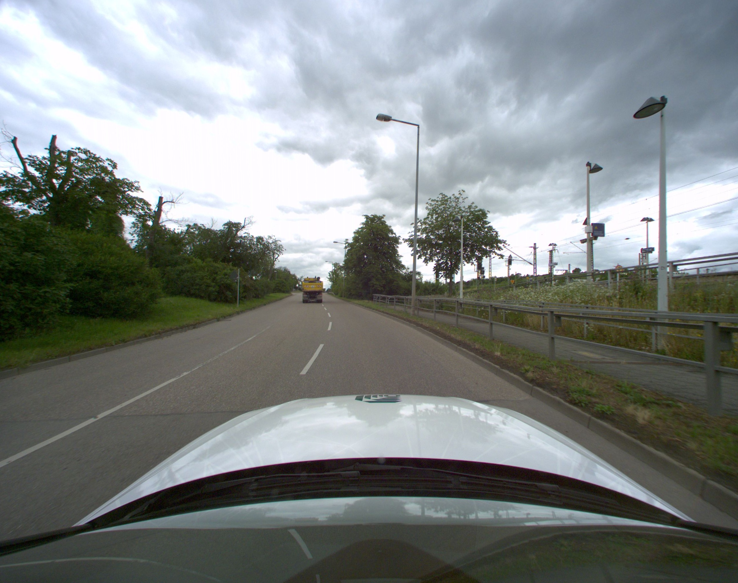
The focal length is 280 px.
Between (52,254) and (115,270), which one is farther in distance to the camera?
(115,270)

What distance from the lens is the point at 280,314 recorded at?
1936cm

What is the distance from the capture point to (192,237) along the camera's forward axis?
47.0 meters

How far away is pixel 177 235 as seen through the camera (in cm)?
4011

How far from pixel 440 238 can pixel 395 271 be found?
1482cm

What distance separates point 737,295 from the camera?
5.94 m

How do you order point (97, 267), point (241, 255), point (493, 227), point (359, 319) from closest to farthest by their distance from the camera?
point (97, 267), point (359, 319), point (493, 227), point (241, 255)

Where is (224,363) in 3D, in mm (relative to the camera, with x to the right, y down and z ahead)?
(-3319, 1619, 6139)

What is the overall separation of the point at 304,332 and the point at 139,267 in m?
7.57

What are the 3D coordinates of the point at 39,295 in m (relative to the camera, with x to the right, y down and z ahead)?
(-8.70, 0.16, 7.19)

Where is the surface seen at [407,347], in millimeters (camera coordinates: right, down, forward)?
(934, 1579, 7732)

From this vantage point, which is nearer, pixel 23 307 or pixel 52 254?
pixel 23 307

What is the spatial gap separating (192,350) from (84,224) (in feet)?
44.4

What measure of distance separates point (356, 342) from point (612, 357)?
621cm

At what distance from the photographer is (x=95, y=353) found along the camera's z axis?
7306 millimetres

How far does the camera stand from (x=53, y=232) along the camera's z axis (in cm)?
773

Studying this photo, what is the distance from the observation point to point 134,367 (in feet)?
19.7

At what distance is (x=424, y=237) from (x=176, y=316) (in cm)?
1662

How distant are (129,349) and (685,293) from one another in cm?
1490

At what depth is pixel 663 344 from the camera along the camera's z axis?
20.7ft

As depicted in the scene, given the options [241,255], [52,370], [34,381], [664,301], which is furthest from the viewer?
[241,255]

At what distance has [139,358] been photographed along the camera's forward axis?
6.91 m

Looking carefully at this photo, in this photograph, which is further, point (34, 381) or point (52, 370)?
point (52, 370)
